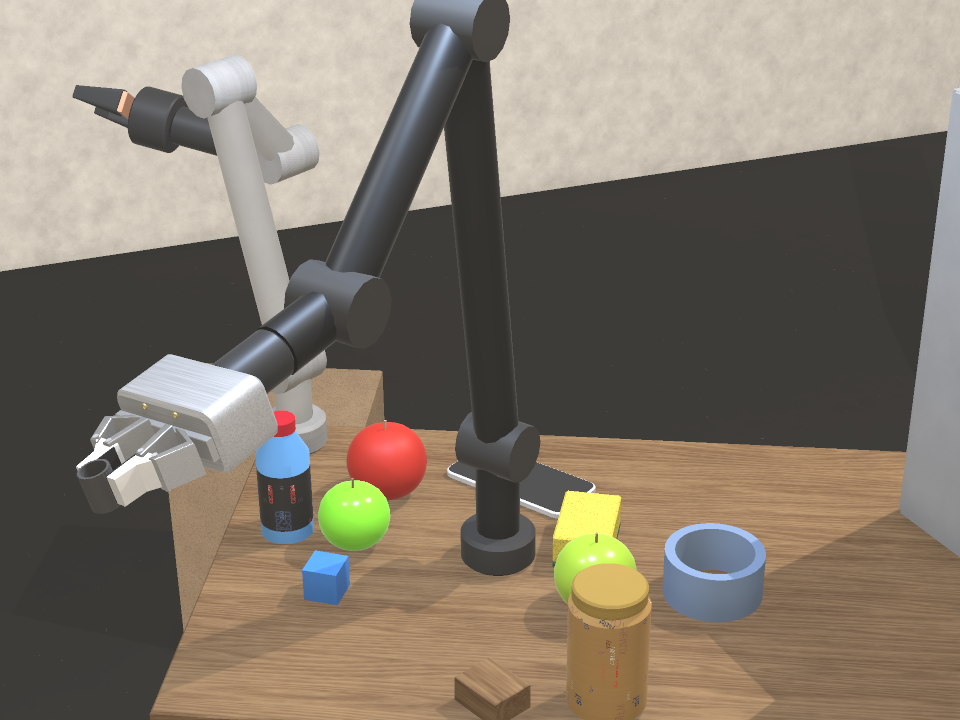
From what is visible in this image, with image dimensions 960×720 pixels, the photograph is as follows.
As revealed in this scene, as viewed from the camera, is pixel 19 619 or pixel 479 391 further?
pixel 19 619

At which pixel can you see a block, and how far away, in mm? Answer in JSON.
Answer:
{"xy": [326, 577], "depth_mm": 1641}

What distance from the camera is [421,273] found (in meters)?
4.524

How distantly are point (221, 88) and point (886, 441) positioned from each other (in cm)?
235.2

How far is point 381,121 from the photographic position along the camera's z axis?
4739mm

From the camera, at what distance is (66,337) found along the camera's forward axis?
4.216 meters

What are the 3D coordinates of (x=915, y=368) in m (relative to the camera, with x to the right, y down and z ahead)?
(1.019, 0.020, 4.048)

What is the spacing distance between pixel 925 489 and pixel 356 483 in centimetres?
57.2

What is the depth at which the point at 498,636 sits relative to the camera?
1609 mm

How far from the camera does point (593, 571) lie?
4.850 feet

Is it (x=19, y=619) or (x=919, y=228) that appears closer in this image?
(x=19, y=619)

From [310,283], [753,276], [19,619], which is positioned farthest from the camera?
[753,276]

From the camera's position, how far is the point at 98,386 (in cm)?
399.8

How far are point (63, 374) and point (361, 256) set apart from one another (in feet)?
9.393

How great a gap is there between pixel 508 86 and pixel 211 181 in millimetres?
868

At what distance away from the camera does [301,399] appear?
6.154 feet

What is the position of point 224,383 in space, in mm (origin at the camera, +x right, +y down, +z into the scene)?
(-180, 17, 1219)

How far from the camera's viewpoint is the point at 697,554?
169.1cm
